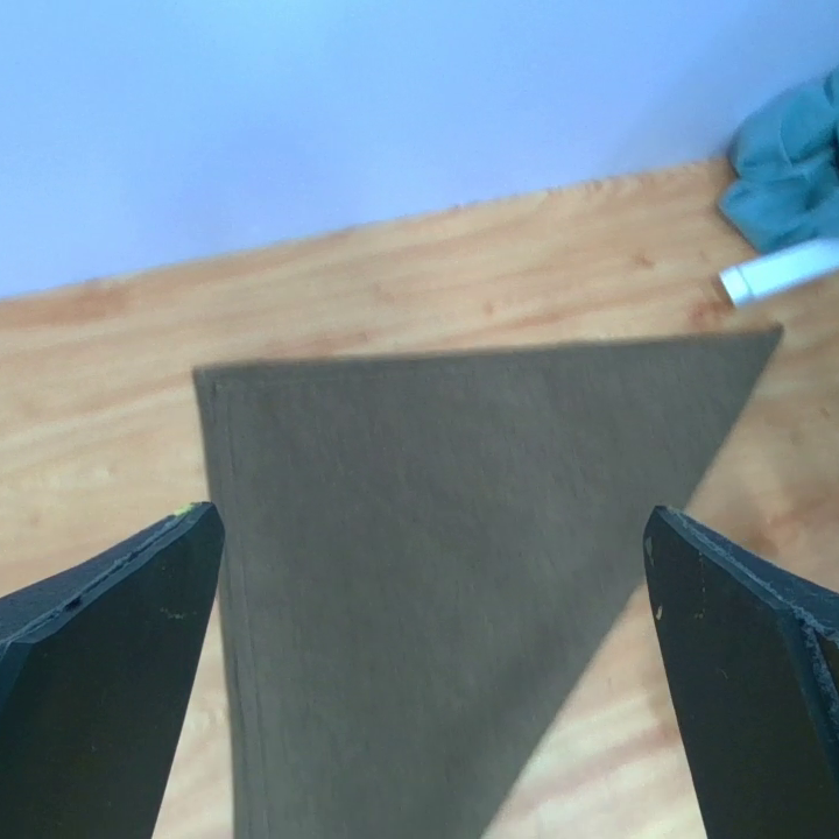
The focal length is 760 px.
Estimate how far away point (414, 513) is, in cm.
53.8
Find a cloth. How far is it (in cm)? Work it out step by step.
Pixel: (438, 485)
Edges: (486, 355), (514, 780)
Size in the image = sqrt((514 - 486)^2 + (780 - 355)^2) = 426 px
True size: about 30.2 cm
Depth = focal length * true size / size in the image = 760 * 30.2 / 426 = 53.9 cm
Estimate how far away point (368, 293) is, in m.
0.594
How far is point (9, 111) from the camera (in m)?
0.399
